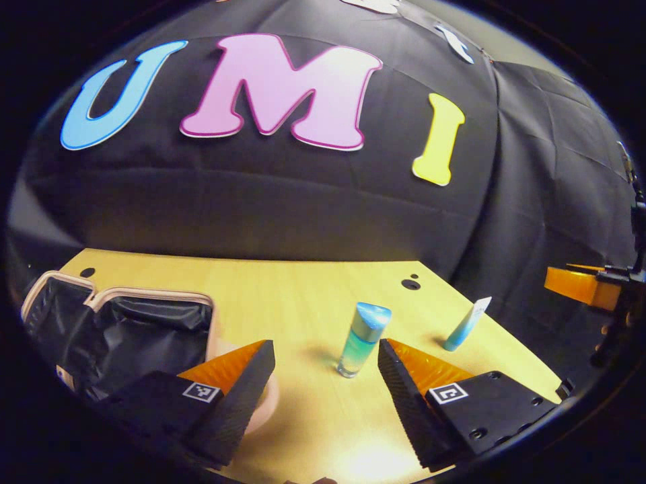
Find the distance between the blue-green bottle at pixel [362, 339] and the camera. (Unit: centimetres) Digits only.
21.1
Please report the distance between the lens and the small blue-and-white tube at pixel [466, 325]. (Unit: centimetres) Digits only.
26.0
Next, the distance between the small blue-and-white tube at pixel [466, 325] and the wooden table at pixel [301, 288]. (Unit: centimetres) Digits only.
33.6
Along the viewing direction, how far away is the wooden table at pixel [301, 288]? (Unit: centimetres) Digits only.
45.2
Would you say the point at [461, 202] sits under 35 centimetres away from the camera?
nope
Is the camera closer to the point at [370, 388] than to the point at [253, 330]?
yep
